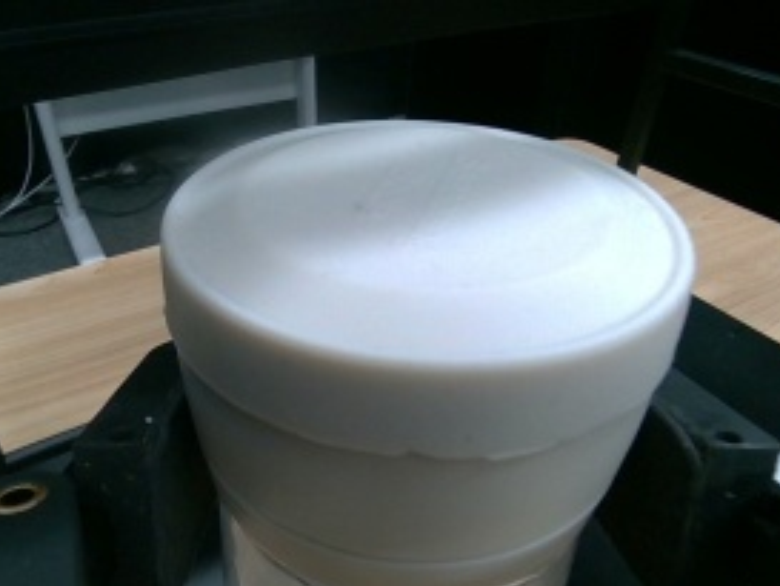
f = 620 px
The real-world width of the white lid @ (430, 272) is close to 41 mm.
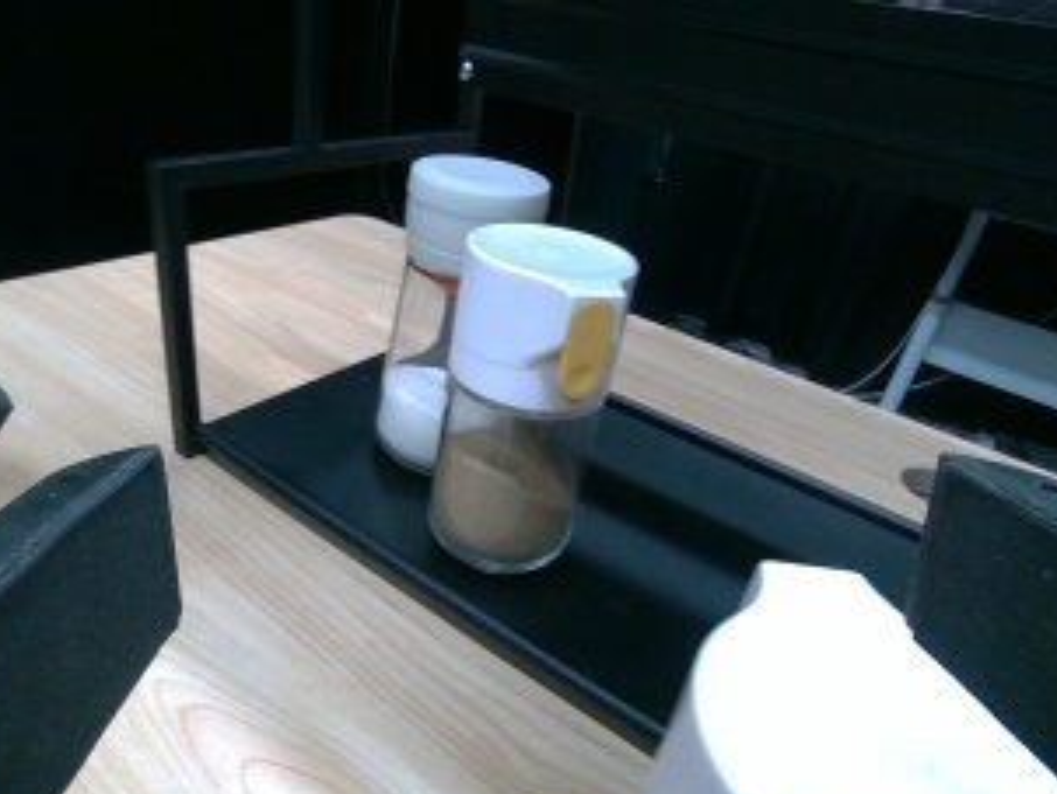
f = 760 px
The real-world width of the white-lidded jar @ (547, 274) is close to 52 mm.
